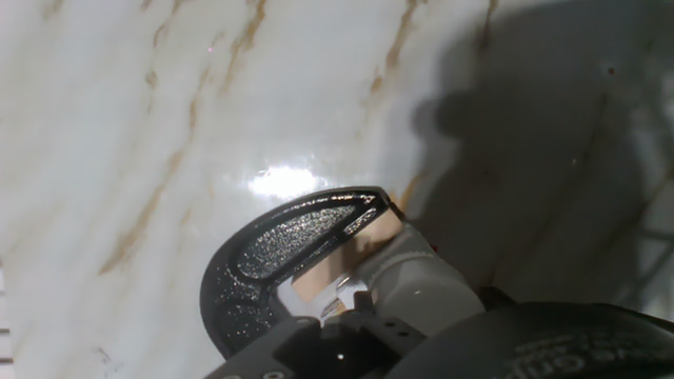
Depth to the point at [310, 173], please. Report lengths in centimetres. 30.3
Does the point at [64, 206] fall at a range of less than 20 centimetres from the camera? No.
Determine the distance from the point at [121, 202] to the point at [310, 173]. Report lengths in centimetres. 12.1
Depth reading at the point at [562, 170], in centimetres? 30.3
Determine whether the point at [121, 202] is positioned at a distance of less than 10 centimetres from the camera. No.
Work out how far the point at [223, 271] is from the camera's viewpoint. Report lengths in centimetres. 29.2
